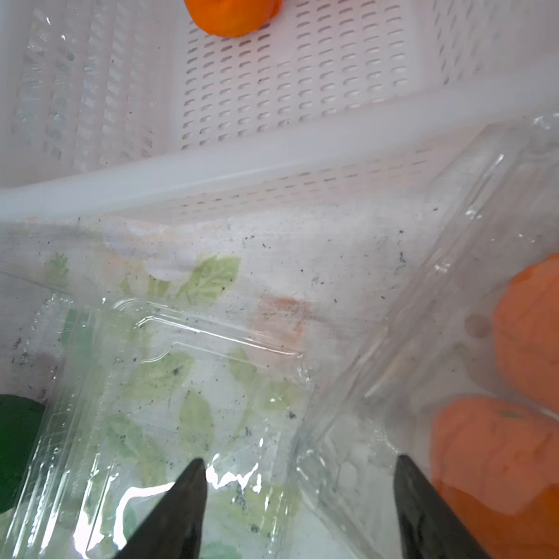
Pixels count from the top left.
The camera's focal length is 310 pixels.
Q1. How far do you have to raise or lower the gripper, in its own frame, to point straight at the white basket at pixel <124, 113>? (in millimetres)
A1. up: 94

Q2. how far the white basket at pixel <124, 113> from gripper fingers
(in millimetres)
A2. 239

